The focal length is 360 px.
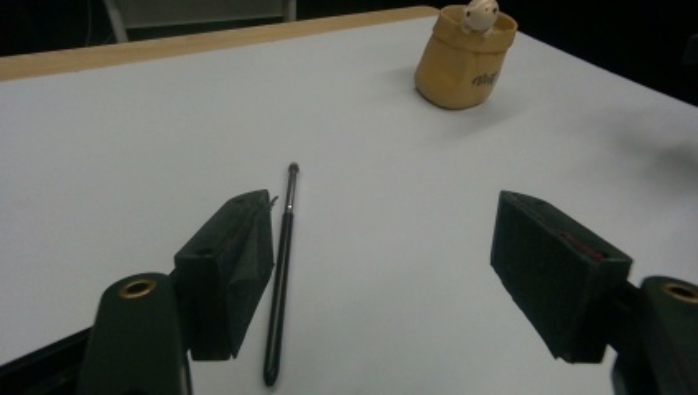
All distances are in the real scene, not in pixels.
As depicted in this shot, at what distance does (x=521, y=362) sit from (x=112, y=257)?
226 millimetres

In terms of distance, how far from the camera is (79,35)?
140.0 cm

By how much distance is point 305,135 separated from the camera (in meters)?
0.300

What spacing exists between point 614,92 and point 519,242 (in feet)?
1.612

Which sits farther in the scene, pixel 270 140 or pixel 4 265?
pixel 270 140

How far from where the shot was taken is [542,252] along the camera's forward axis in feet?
0.263

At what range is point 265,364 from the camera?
0.541 feet

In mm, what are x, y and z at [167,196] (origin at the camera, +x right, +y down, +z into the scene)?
(-119, -1, 233)

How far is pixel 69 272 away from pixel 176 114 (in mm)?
157

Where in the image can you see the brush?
[280, 270]

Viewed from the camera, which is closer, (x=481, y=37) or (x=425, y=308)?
(x=425, y=308)

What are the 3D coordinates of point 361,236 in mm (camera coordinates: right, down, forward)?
(8, 25, 231)

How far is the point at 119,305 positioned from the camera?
62 mm

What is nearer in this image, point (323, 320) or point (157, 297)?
point (157, 297)

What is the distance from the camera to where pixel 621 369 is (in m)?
0.065

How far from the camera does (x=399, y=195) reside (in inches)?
10.35

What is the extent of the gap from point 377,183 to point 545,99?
27.0 cm

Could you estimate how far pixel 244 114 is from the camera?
12.23 inches
